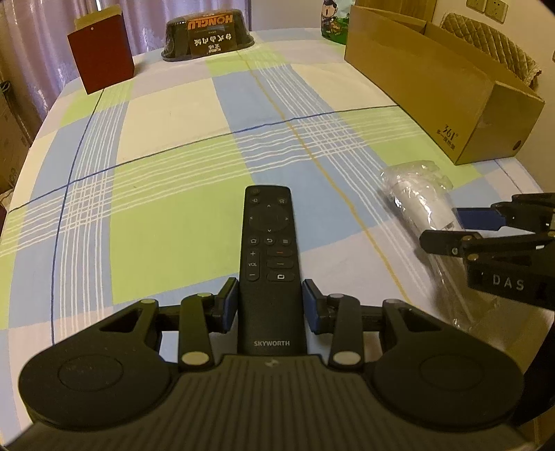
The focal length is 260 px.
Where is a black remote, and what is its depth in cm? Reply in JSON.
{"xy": [270, 312], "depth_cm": 14.2}
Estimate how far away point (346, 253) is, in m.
0.200
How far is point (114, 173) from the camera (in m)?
0.254
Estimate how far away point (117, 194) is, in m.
0.236
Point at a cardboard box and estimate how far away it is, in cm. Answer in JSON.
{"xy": [478, 111], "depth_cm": 20.3}
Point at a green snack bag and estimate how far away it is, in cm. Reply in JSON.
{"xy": [334, 13], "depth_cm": 46.0}
